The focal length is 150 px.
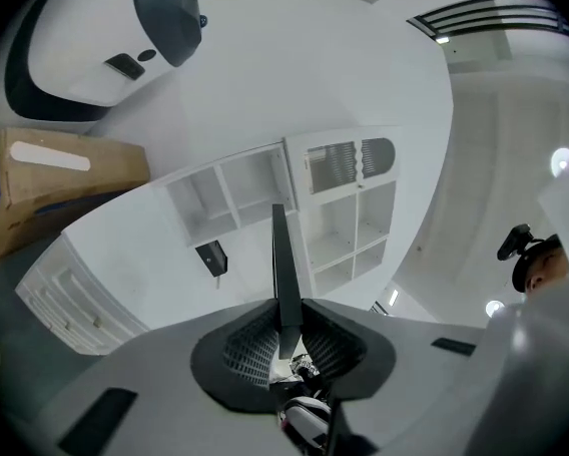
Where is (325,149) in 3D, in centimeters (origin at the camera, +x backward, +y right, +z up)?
(-55.2, 16.0, 31.5)

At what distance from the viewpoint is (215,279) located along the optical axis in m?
0.78

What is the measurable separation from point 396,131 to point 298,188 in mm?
625

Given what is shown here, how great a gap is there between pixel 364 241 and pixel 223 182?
0.90 m

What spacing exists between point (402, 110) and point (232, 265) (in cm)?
172.8

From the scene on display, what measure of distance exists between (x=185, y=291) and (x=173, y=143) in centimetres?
65.7

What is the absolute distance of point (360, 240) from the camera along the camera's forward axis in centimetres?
95.3

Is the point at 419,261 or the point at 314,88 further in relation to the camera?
the point at 419,261

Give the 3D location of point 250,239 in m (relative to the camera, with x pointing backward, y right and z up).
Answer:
(-0.898, -0.202, -0.066)

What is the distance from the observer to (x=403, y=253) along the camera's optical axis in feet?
5.45

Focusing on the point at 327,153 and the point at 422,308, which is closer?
the point at 327,153

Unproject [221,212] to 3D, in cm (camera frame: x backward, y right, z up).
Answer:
(-78.0, -33.5, 8.0)

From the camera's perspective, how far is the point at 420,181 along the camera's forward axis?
1.21 metres

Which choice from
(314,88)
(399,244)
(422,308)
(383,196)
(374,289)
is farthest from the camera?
(422,308)

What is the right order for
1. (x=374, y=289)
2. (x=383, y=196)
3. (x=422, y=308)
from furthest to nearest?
(x=422, y=308), (x=374, y=289), (x=383, y=196)

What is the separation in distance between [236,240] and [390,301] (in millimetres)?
5341

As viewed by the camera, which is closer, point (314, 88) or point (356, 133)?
point (356, 133)

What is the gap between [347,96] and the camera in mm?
699

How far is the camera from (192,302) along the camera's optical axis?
0.48 meters

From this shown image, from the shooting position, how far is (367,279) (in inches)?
60.73

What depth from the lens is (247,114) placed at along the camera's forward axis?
0.63 m

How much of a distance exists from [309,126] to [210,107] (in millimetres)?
515

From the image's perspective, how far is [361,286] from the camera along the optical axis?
1555 mm
